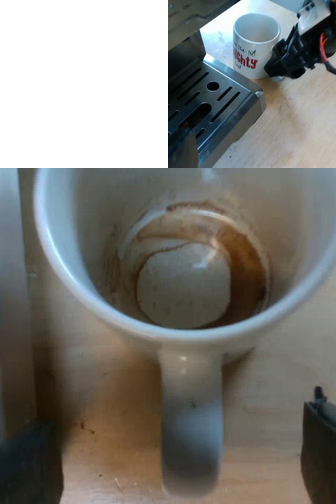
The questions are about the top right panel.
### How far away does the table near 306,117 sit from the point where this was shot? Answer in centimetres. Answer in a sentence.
From where the picture was taken, the table near 306,117 is about 42.2 centimetres away.

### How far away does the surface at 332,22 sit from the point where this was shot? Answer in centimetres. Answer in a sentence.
From where the picture was taken, the surface at 332,22 is about 28.4 centimetres away.

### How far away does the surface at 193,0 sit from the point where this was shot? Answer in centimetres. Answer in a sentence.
From where the picture was taken, the surface at 193,0 is about 17.7 centimetres away.

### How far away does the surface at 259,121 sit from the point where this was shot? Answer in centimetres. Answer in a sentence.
From where the picture was taken, the surface at 259,121 is about 41.1 centimetres away.

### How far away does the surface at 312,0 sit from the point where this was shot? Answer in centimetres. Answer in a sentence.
From where the picture was taken, the surface at 312,0 is about 30.1 centimetres away.

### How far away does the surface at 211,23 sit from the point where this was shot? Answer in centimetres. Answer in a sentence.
From where the picture was taken, the surface at 211,23 is about 56.1 centimetres away.

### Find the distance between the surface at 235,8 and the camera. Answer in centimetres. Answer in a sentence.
In camera coordinates, the surface at 235,8 has a depth of 60.4 centimetres.

